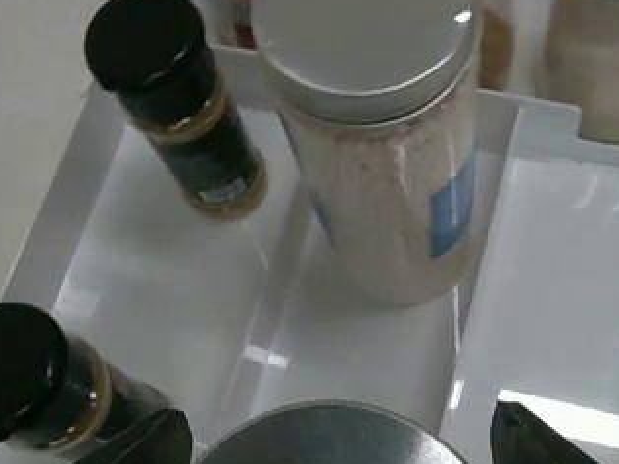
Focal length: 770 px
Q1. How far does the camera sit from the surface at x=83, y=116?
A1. 34.8 centimeters

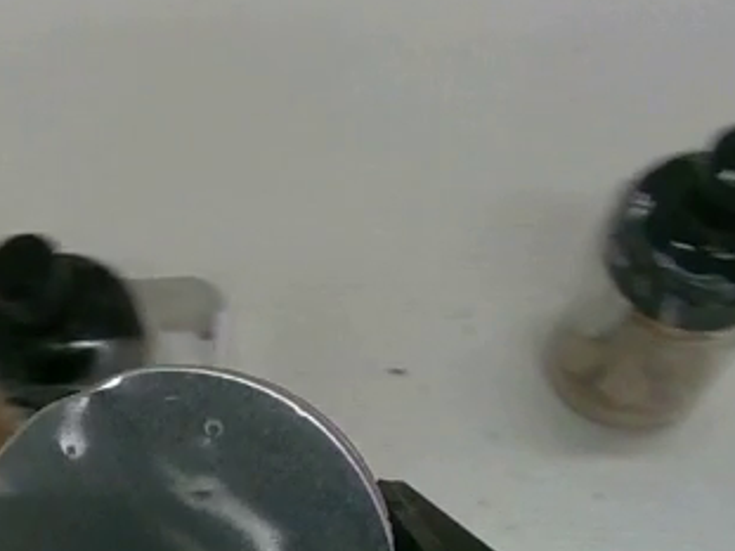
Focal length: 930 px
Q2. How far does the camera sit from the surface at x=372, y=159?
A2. 47.5 centimeters

